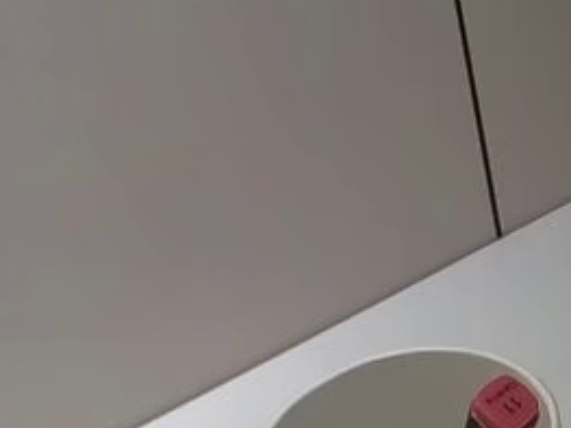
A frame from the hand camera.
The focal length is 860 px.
pixel column 157, row 118 depth value	0.453m.
pixel column 192, row 244 camera depth	0.479m.
3D dist pixel column 396, row 74 to pixel column 192, row 244	0.159m.
distance between pixel column 309, row 122 and pixel column 437, row 38	0.100m.
Euclidean pixel column 205, row 407–pixel column 157, row 118	0.164m.
pixel column 437, row 38 camera range	0.521m.
